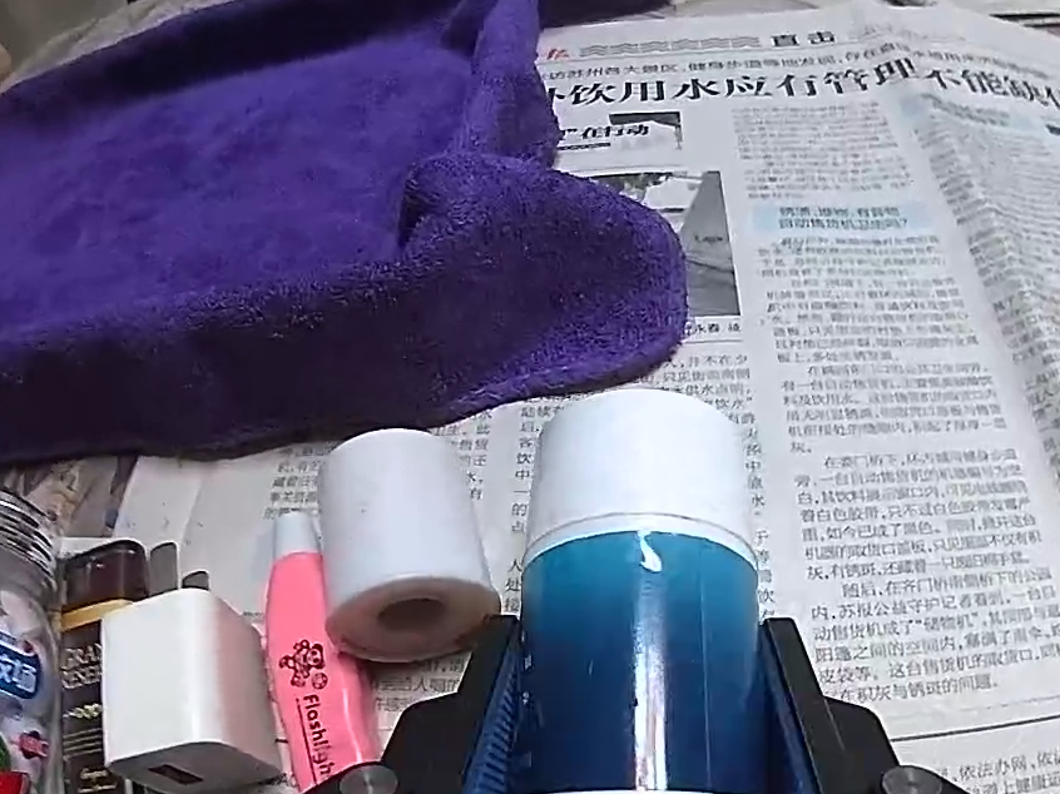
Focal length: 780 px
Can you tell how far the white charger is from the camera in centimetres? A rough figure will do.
10 cm
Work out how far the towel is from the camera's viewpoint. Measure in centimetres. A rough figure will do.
21 cm
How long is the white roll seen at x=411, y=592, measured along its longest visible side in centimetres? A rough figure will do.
4 cm
